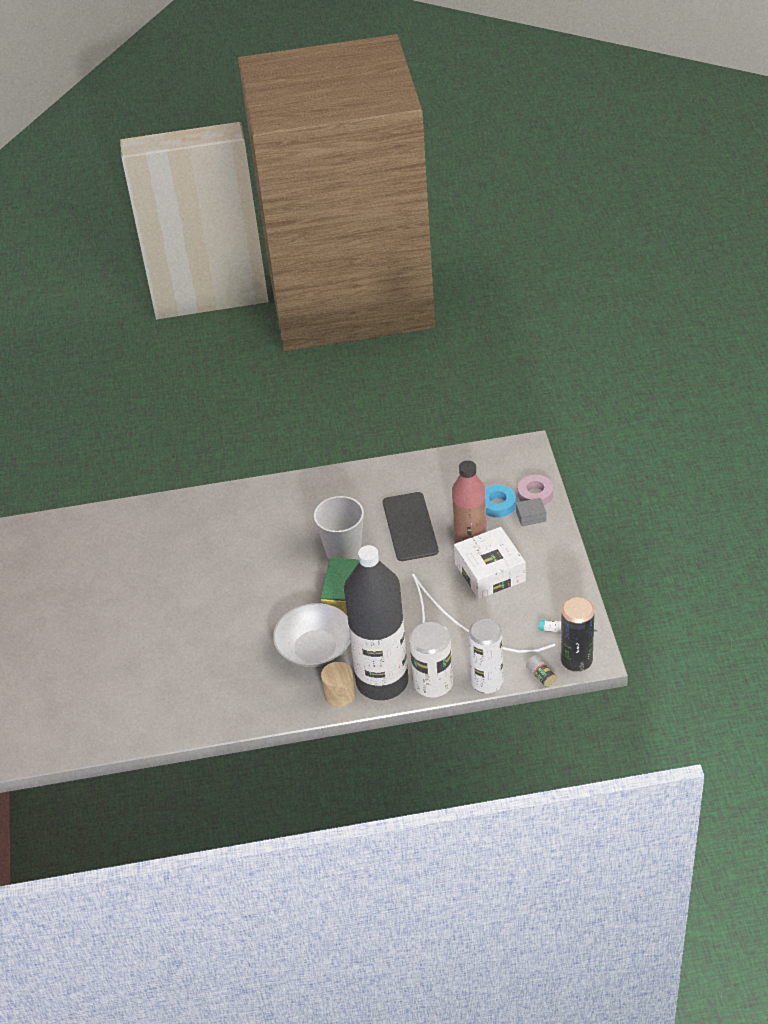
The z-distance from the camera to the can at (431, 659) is 266 cm.
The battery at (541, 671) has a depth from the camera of 273 cm.
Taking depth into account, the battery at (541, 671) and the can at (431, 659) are 20 cm apart.
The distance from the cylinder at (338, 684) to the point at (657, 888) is 59 cm.
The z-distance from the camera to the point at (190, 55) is 560 cm.
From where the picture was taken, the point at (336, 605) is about 286 cm away.
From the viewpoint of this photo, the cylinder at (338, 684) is 271 cm away.
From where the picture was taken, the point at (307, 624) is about 285 cm away.
